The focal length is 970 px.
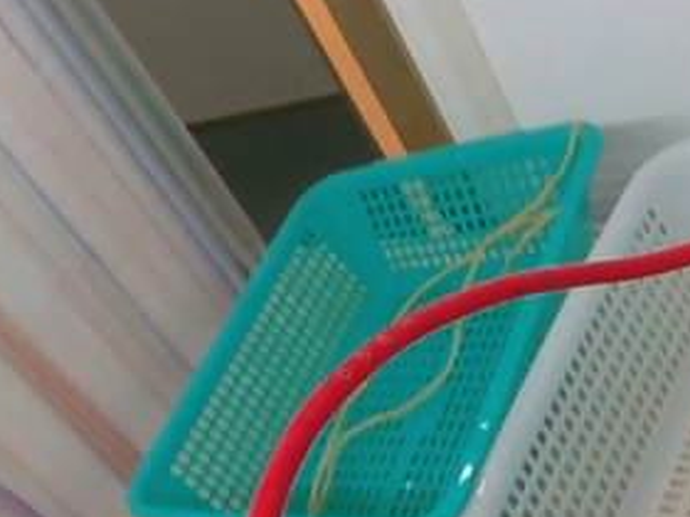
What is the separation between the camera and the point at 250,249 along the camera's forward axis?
1.015m

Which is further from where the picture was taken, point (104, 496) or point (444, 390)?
point (104, 496)

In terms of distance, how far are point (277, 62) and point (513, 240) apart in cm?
236.0

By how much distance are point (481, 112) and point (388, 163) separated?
0.117 m

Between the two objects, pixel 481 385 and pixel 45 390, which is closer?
pixel 481 385

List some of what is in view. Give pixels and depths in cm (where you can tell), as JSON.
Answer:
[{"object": "white basket", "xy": [570, 496], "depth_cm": 53.9}, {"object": "red cable", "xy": [447, 313]}]

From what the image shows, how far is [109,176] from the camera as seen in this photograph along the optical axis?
90.8 cm

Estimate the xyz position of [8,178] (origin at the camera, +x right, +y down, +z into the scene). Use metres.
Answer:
(-0.290, -0.069, 0.823)

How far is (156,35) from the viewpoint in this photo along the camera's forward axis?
124.55 inches

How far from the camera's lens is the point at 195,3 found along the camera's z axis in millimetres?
2971

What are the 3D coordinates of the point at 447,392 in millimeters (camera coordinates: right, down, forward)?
(74, 99, 719)

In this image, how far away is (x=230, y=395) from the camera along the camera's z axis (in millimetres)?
721

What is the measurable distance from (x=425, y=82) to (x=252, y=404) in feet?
1.056

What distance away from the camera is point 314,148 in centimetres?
294.9

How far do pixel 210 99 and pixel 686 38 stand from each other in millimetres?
2686

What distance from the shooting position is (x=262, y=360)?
750 mm

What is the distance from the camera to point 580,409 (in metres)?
0.559

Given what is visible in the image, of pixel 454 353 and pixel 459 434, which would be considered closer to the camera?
pixel 459 434
